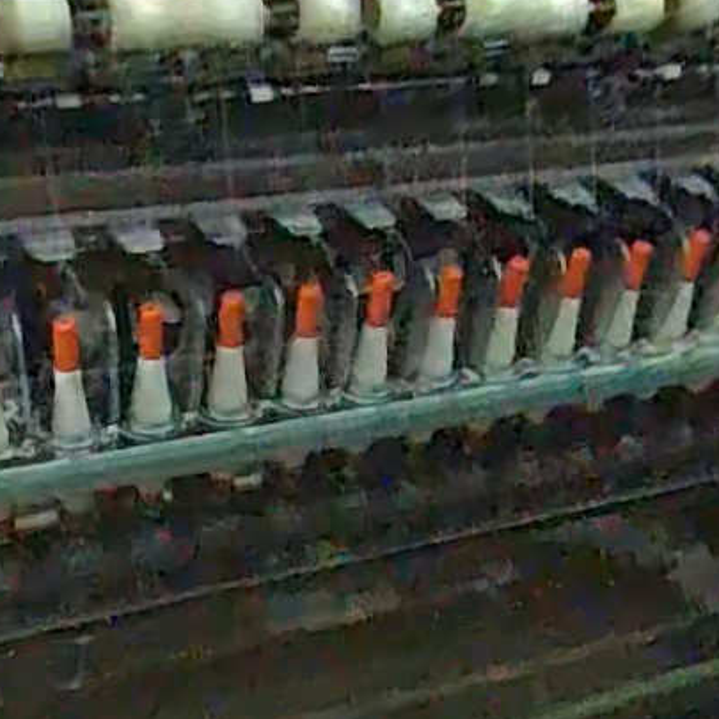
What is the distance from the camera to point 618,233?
42.85 inches

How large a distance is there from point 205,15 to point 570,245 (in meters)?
0.448

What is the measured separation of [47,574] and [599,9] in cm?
67.7

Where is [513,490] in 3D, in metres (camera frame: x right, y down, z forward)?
(0.166, 0.144, 1.145)

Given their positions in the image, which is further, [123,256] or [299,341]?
[299,341]

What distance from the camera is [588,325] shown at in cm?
106.4

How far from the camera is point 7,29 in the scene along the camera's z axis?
27.70 inches

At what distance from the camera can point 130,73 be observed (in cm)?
79.9

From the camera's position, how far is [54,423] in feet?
2.758

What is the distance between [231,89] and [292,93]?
0.163ft

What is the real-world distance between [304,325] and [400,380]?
0.114 metres

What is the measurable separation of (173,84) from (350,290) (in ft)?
0.776

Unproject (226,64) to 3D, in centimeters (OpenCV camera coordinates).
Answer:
(-10.2, -22.1, 82.3)

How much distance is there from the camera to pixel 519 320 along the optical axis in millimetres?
1028

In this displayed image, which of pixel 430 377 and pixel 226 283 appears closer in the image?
pixel 226 283

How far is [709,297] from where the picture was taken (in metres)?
1.124

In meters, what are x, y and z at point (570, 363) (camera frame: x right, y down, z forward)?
(0.206, 0.006, 1.053)

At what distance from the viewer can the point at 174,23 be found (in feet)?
2.494

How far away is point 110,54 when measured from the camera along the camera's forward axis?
0.761 m

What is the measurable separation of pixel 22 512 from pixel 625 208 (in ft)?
2.137
